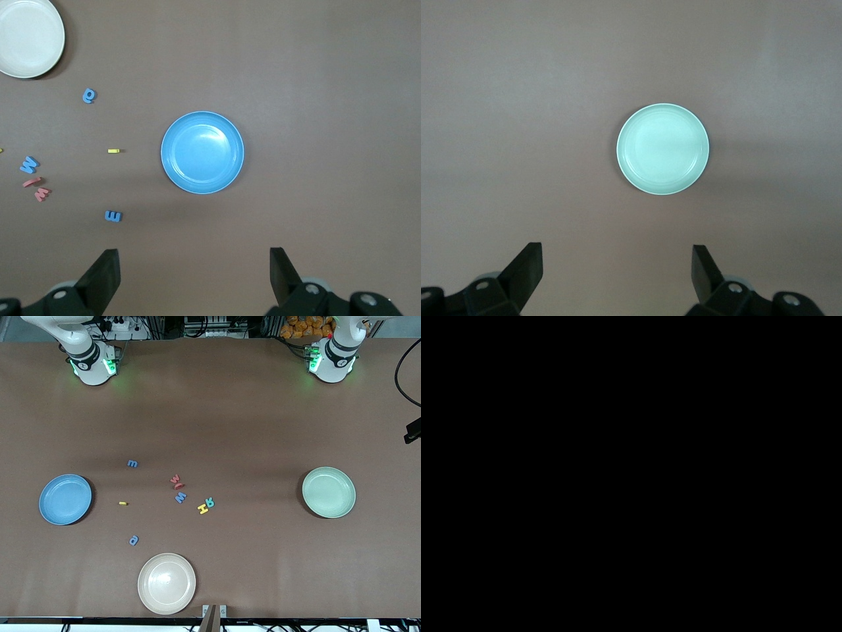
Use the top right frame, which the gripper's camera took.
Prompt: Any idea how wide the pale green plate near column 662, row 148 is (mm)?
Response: 203 mm

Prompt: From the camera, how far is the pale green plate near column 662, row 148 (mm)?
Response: 565 mm

